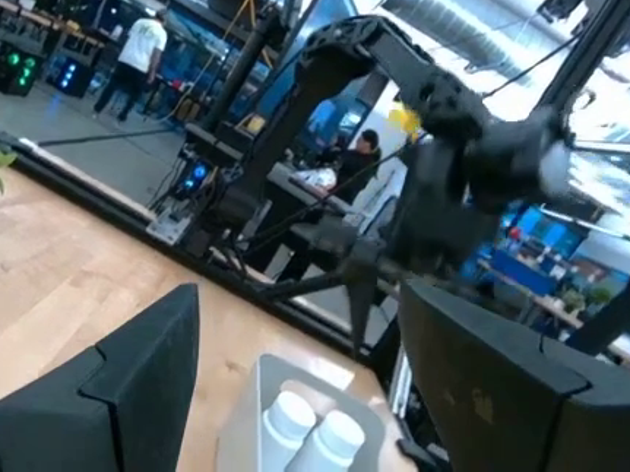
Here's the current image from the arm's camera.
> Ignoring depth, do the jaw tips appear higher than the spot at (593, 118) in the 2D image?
No
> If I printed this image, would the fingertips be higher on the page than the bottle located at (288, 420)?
Yes
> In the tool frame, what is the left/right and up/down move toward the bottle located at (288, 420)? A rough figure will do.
0.02 m to the right and 0.22 m down
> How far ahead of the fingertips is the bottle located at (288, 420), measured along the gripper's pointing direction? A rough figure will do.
About 0.20 m
